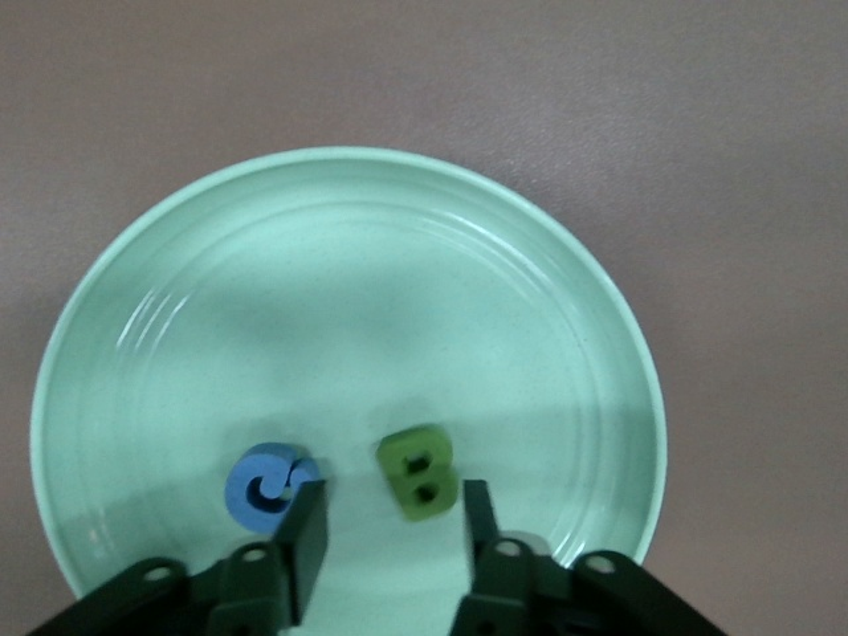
<question>The round blue letter at [269, 486], relative to the gripper: left side or right side?</question>
<answer>Left.</answer>
<question>What's the along-axis gap between the gripper tips and the round blue letter at [269, 486]?</question>
<answer>0.6 inches.</answer>
<question>How much left-right adjustment before the fingers are lined up with the green block letter at [419, 473]?</question>
<answer>Right by 0.3 inches.</answer>
<question>How far does the arm still need to advance before the fingertips are even with the green block letter at [419, 473]?</question>
<answer>0.5 inches.</answer>
<question>How far up or down in the gripper frame must the TCP shift to be aligned with the green block letter at [419, 473]?</question>
<answer>Up by 0.2 inches.</answer>
